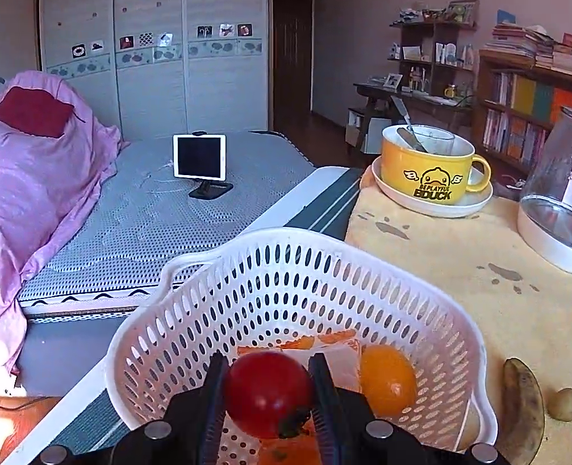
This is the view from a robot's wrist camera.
camera depth of pixel column 116, row 215 (millimetres) = 1189
measured depth of pixel column 78, row 63 (millimetres) = 2805
true distance pixel column 116, row 215 to pixel column 78, row 63 (millimetres) = 2753
